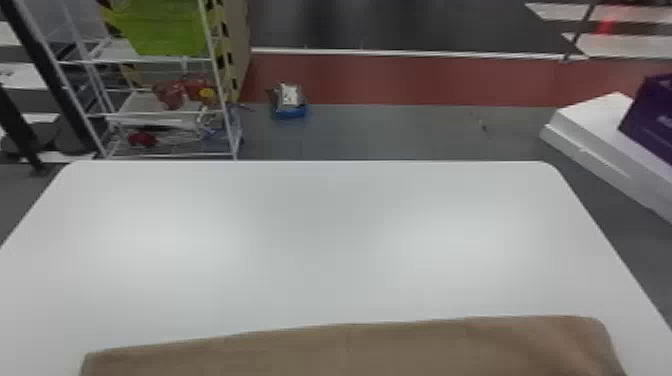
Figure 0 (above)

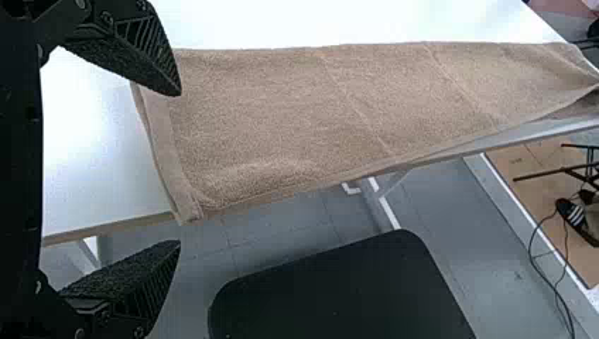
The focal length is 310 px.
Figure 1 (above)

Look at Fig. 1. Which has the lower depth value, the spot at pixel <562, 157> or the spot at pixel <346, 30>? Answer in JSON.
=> {"estimate": "spot at pixel <346, 30>"}
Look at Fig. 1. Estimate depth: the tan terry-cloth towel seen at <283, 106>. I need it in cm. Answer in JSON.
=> {"estimate_cm": 29.7}
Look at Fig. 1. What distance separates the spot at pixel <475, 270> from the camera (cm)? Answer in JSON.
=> {"estimate_cm": 130.4}
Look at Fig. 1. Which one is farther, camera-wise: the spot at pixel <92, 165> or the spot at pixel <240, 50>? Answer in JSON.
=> {"estimate": "spot at pixel <240, 50>"}
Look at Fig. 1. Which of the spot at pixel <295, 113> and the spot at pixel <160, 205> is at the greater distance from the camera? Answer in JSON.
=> {"estimate": "spot at pixel <295, 113>"}
